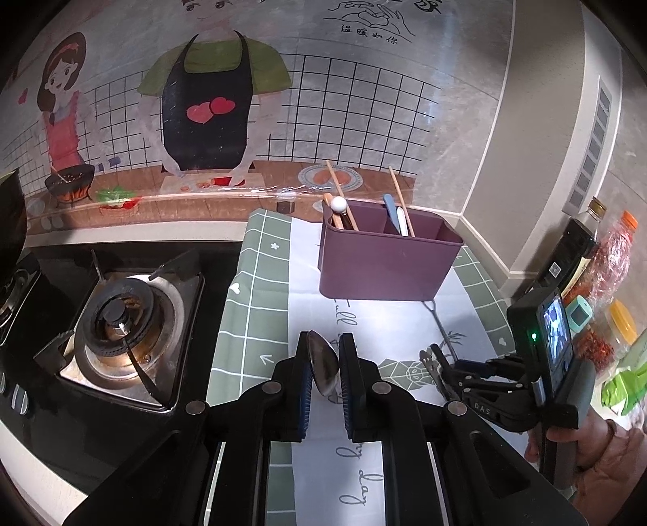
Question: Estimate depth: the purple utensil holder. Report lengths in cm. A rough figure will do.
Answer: 30

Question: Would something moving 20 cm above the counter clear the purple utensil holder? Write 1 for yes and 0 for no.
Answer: 1

